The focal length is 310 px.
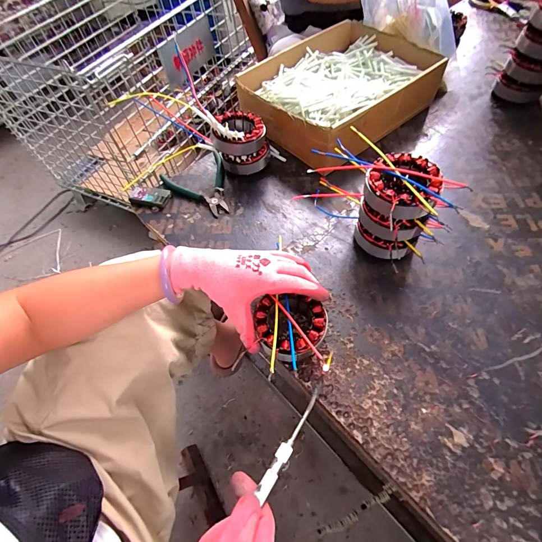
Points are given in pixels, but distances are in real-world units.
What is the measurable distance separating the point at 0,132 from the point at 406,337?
7.133 ft

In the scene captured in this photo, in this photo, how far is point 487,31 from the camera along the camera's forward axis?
0.768 metres

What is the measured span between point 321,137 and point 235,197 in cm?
17.0

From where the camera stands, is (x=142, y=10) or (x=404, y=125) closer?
(x=404, y=125)

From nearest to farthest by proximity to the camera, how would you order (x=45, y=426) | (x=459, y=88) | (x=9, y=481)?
(x=9, y=481), (x=45, y=426), (x=459, y=88)

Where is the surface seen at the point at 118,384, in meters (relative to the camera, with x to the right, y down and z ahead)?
(-0.186, 0.138, 0.381)

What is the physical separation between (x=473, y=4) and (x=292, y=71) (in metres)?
0.645

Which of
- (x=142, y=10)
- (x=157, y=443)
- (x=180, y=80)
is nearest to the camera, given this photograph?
(x=157, y=443)

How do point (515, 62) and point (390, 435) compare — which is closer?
point (390, 435)

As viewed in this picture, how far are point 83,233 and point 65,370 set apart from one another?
1.164 m

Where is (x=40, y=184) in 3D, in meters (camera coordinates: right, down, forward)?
(-1.162, -0.437, 1.584)

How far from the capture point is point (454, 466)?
0.310 meters

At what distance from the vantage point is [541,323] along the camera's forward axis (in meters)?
0.381

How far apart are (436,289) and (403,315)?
0.062 m

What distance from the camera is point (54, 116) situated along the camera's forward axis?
43.40 inches

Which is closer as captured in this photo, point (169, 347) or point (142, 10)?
point (169, 347)

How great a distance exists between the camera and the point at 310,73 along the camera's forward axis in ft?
1.983

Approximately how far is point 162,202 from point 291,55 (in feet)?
1.262

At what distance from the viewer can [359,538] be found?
698 millimetres

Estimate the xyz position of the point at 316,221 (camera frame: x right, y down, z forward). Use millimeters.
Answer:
(72, -78, 496)

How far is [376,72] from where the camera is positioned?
2.012 ft

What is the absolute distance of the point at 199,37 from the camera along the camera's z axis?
101.2 cm

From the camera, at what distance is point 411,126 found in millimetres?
606
